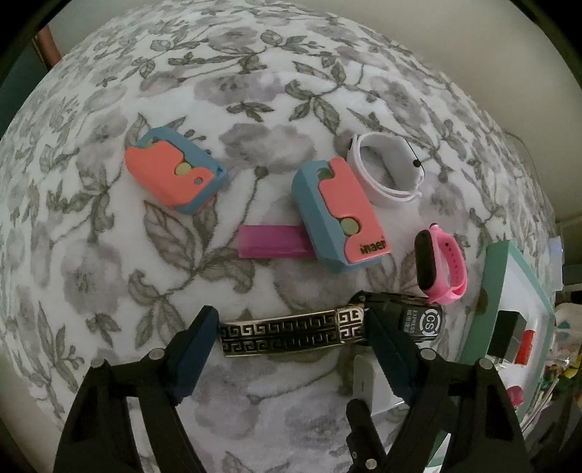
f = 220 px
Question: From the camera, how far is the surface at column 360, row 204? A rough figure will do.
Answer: 5 in

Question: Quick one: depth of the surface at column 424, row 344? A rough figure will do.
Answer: 6 in

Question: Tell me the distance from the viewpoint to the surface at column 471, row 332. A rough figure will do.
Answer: 6 in

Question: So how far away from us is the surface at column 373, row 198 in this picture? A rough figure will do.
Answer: 6 in

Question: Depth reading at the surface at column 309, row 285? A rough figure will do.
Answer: 5 in

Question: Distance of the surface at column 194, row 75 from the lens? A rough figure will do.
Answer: 6 in

